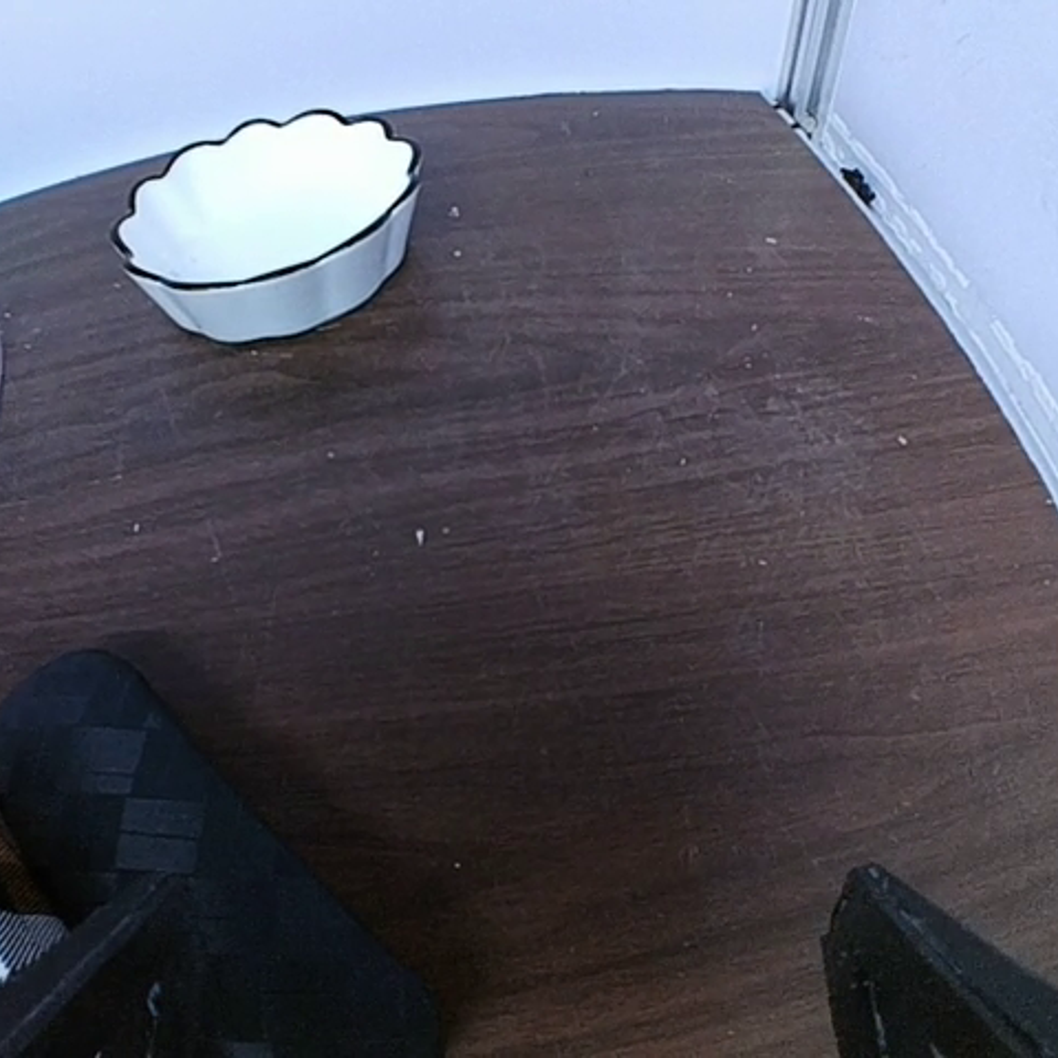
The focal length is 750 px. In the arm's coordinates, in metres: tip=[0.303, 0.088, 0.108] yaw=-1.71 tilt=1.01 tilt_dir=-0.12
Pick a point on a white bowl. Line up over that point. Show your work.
White bowl: at (267, 230)
Where the gripper would land: (532, 945)
Gap right in the picture ≈ -0.117 m
Gap up in the picture ≈ 0.300 m
Picture right, in the arm's axes = (cos(yaw), sin(yaw)) = (cos(-1.71), sin(-1.71)) = (-0.139, -0.990)
Picture up, in the arm's axes = (-sin(yaw), cos(yaw)) = (0.990, -0.139)
Move = gap right × picture right + gap up × picture up = -0.117 × (-0.139, -0.990) + 0.300 × (0.990, -0.139) = (0.313, 0.074) m
Goal = tip + move = (0.303, 0.088) + (0.313, 0.074) = (0.616, 0.162) m
Distance to move = √(0.313² + 0.074²) = 0.322 m
Lined up already (within 0.02 m)? 0.322 ≥ 0.02, so no
